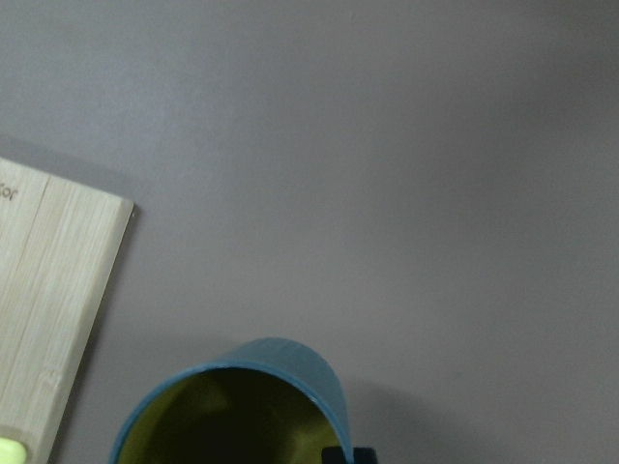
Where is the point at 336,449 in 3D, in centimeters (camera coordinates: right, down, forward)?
(0.9, 7.8, 15.8)

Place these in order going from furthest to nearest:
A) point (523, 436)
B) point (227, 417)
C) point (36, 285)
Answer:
point (36, 285)
point (523, 436)
point (227, 417)

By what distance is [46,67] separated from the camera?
36.5 centimetres

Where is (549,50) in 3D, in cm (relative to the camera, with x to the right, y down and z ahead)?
(17.4, -13.1, 32.5)

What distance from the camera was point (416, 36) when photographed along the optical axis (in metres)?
0.337

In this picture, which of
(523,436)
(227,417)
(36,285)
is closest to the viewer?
(227,417)

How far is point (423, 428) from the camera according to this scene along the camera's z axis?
31.2cm

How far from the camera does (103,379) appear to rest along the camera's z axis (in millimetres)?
339

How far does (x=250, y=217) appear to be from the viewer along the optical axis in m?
0.338

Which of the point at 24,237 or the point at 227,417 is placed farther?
the point at 24,237

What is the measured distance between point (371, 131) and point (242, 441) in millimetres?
225

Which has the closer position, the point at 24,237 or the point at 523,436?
the point at 523,436

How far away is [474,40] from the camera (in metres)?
0.332

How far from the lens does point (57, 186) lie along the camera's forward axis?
0.337m

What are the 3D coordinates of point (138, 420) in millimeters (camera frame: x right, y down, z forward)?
(-66, 72, 170)

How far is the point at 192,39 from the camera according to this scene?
355 mm

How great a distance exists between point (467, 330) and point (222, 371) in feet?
0.572

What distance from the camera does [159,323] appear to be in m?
0.338

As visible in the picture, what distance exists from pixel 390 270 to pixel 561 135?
0.155 meters

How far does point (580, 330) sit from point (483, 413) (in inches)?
3.48

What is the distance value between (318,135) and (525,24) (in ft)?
0.565

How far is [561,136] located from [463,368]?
179mm
